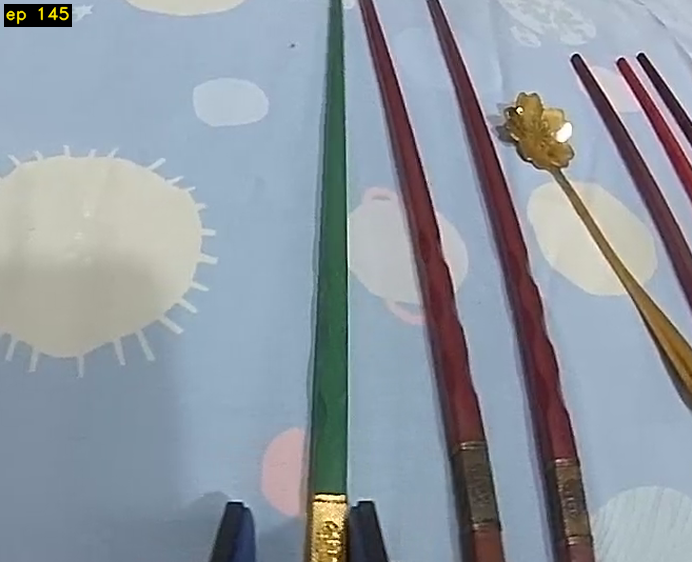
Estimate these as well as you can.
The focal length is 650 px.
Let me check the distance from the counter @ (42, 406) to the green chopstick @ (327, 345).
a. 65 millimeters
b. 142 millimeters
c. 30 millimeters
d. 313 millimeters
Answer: a. 65 millimeters
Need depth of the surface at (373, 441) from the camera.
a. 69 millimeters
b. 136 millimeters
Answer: b. 136 millimeters
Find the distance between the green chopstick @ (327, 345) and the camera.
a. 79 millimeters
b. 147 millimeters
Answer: b. 147 millimeters
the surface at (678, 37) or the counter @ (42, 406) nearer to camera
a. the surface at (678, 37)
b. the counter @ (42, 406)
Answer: b. the counter @ (42, 406)
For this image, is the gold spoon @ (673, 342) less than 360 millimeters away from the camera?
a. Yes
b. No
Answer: a. Yes
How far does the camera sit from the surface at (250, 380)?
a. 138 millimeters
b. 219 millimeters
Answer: a. 138 millimeters
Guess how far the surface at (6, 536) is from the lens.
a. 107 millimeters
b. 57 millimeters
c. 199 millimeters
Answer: a. 107 millimeters
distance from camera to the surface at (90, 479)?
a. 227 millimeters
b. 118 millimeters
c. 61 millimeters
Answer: b. 118 millimeters
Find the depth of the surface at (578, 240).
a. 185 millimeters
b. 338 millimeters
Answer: a. 185 millimeters
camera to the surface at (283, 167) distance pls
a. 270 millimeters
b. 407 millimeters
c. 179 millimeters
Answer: c. 179 millimeters
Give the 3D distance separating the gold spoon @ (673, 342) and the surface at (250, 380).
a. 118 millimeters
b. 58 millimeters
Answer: a. 118 millimeters
